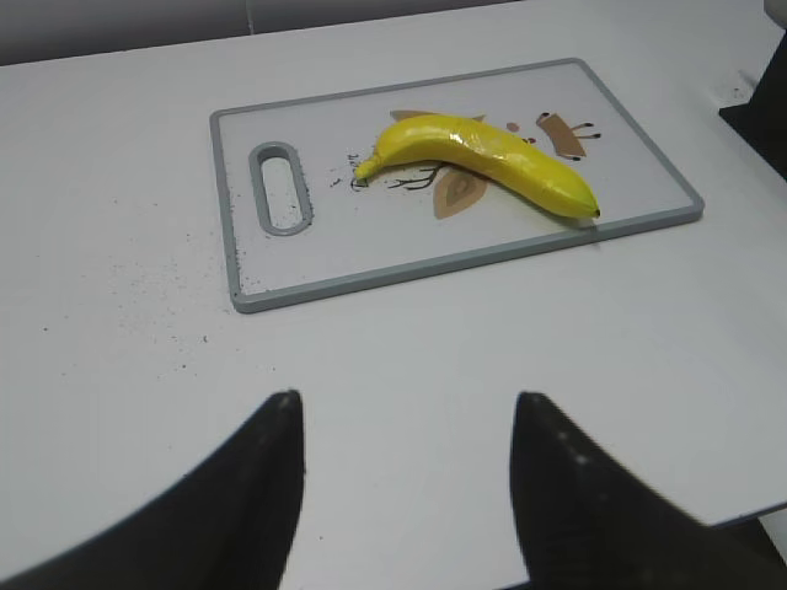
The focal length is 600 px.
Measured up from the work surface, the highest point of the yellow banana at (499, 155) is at 1.6 inches.
